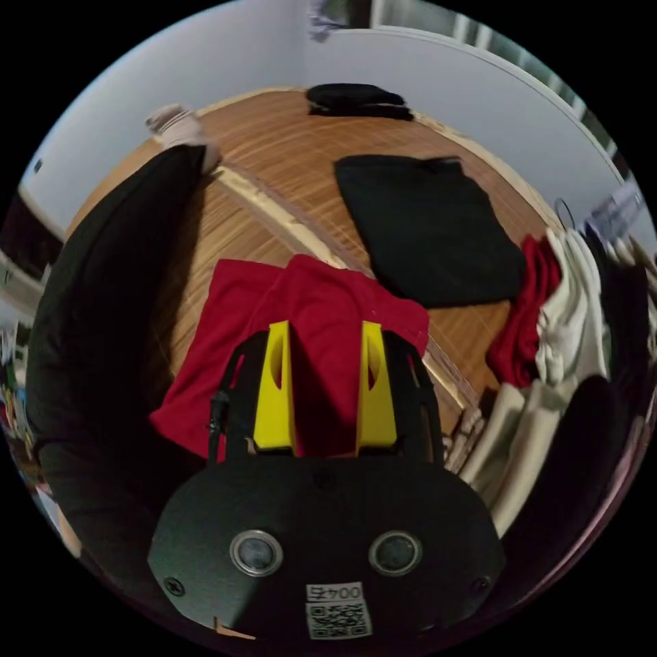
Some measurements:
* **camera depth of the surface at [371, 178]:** 23.6 centimetres
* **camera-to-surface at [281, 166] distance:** 26.7 centimetres
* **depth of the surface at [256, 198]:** 24.8 centimetres
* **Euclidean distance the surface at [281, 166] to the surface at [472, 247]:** 35.3 centimetres
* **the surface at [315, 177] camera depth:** 25.8 centimetres
